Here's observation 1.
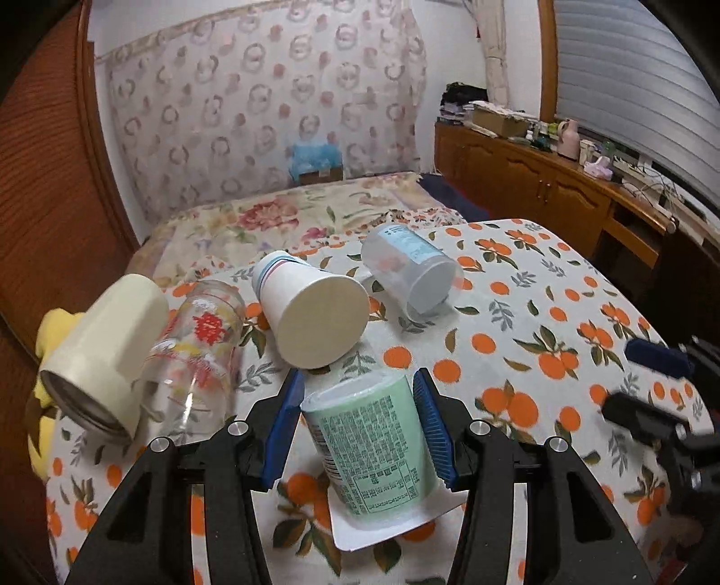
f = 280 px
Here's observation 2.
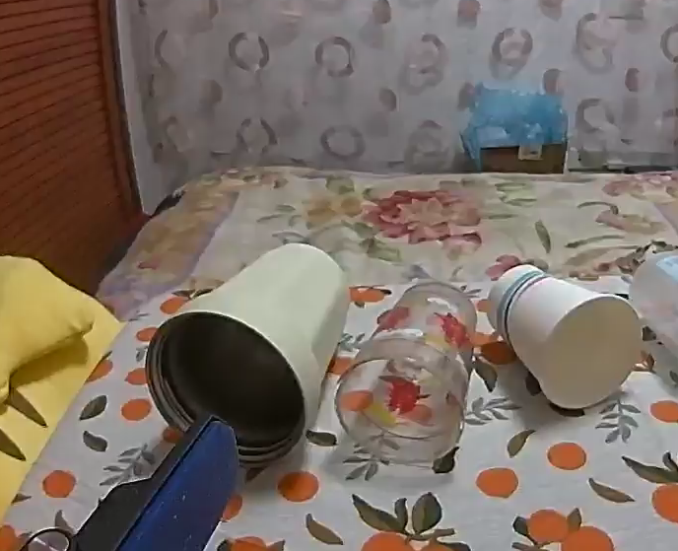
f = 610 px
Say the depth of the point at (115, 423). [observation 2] 13.9 in.
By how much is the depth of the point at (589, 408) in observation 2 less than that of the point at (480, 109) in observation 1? 39.7 in.
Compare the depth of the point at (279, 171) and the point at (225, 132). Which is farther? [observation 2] The point at (225, 132).
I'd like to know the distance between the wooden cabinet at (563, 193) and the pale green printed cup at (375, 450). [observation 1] 57.9 in.
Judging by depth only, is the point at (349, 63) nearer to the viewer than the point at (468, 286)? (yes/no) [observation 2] No.
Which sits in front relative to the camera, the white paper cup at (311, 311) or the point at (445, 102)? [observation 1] The white paper cup at (311, 311).
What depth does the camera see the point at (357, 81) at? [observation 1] 58.0 in.
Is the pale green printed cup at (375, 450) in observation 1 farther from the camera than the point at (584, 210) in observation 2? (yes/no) No.
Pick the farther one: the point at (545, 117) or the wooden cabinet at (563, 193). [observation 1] The point at (545, 117).
